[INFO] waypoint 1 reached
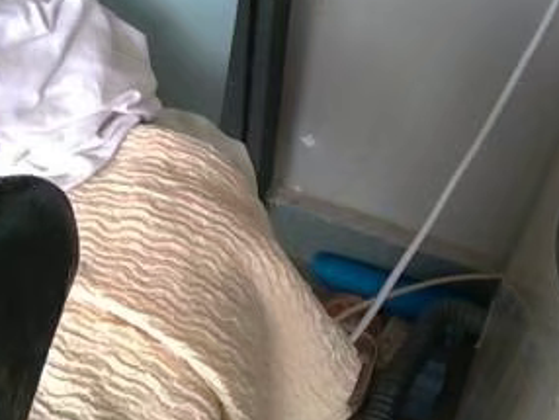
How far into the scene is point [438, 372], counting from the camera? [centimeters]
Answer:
94.6
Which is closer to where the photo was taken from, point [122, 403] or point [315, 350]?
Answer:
point [122, 403]
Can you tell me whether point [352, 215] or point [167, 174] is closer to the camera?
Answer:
point [167, 174]
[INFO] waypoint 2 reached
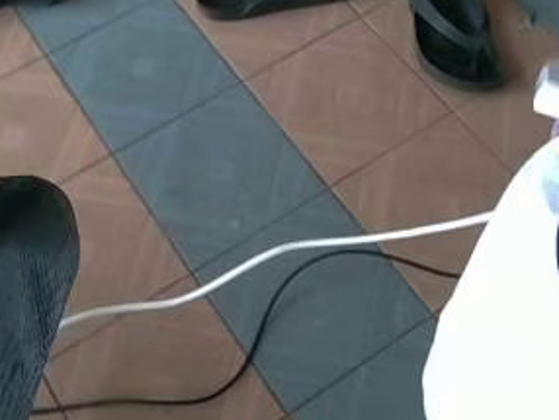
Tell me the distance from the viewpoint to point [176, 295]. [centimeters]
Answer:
90.3
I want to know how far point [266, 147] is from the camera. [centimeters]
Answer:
97.4
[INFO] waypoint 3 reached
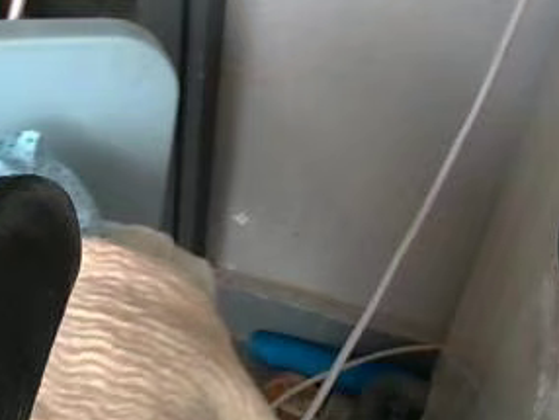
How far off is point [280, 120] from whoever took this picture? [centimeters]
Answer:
87.7
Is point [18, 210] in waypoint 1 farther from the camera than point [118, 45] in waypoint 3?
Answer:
No.
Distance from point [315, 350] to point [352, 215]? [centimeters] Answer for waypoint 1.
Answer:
68.5
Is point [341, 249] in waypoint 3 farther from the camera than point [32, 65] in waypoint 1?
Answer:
Yes.
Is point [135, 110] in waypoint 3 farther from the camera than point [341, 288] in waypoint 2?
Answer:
No.
